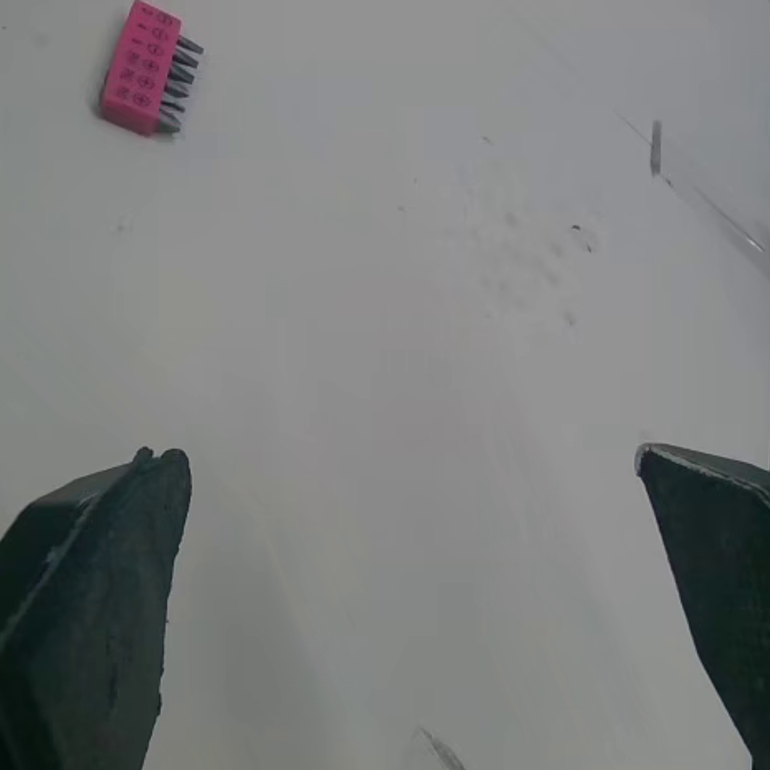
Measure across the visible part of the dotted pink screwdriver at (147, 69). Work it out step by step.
Real size ≈ 2.4 cm
Endpoints: (114, 58), (191, 84)
Size in pixels = sqrt((191 - 114)^2 + (84 - 58)^2) = 81 px
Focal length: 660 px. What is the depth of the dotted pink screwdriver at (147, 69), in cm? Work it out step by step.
Depth = focal length * real size / size in pixels = 660 * 2.4 / 81 = 19.6 cm
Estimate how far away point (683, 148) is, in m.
0.401
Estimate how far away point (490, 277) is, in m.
0.262
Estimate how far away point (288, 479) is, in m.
0.180
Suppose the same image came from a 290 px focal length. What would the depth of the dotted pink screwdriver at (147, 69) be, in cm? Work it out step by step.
Depth = focal length * real size / size in pixels = 290 * 2.4 / 81 = 8.6 cm
